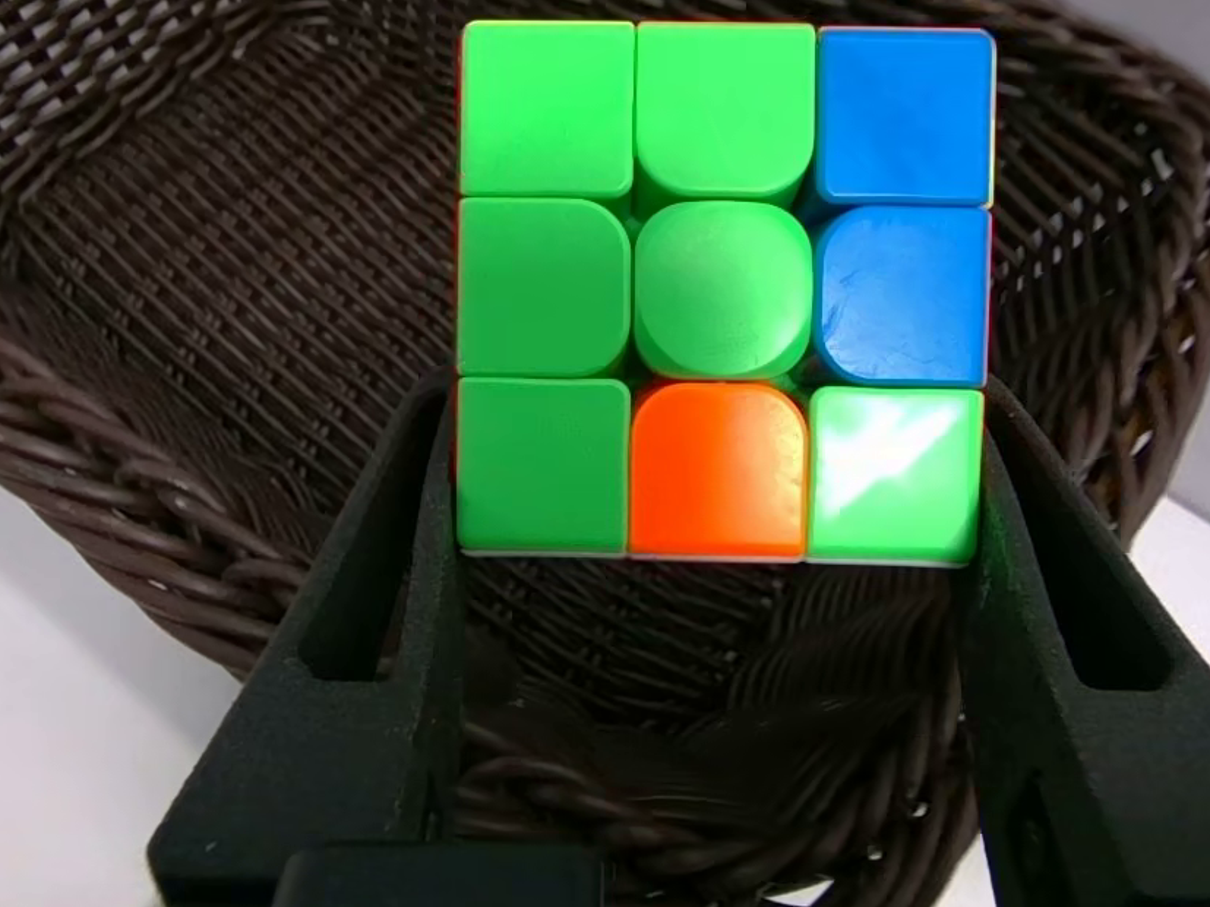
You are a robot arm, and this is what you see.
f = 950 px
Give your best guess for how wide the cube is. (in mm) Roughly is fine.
21 millimetres
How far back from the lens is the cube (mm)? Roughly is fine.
109 millimetres
